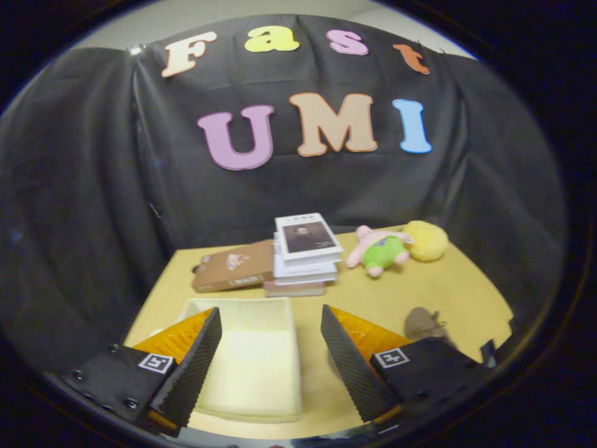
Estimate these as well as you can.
Q1. How far does the round yellow plush @ [427, 240] lie from the point of view of this shot?
[A] 424.3 centimeters
[B] 59.1 centimeters
[C] 114.0 centimeters
[D] 219.9 centimeters
A1. [B]

Q2. Distance of the storage box @ [248, 367] from the lens?
[A] 31.4 centimeters
[B] 62.6 centimeters
[C] 124.7 centimeters
[D] 248.3 centimeters
A2. [A]

Q3. Who's closer to the camera, point [331, 211] or the pink plush toy @ [380, 248]?
[A] the pink plush toy @ [380, 248]
[B] point [331, 211]
A3. [A]

Q4. Looking at this photo, what's the depth of the flat brown box @ [235, 266]?
[A] 58.6 centimeters
[B] 28.8 centimeters
A4. [A]

Q5. Which is closer to where the photo was taken from, point [135, 136] or point [257, 302]?
[A] point [257, 302]
[B] point [135, 136]
A5. [A]

Q6. Of point [249, 297] and point [241, 188], which is a longer way from the camera?
[A] point [241, 188]
[B] point [249, 297]
A6. [A]

Q7. Between the flat brown box @ [235, 266] and the pink plush toy @ [380, 248], how far is it?
[A] 44.0 centimeters
[B] 24.5 centimeters
[C] 13.6 centimeters
A7. [A]

